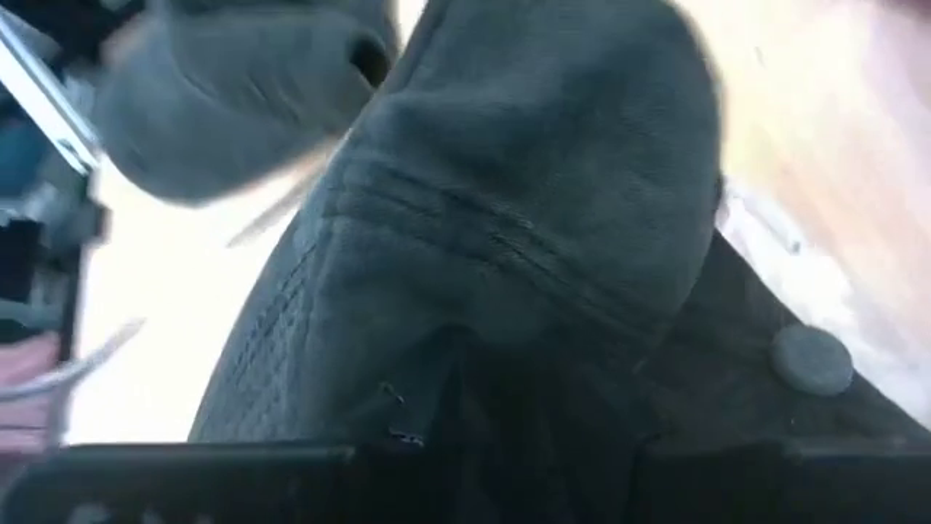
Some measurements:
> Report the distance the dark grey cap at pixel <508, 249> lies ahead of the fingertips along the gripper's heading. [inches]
0.9 in
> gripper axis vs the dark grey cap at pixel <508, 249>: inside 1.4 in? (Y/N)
Y
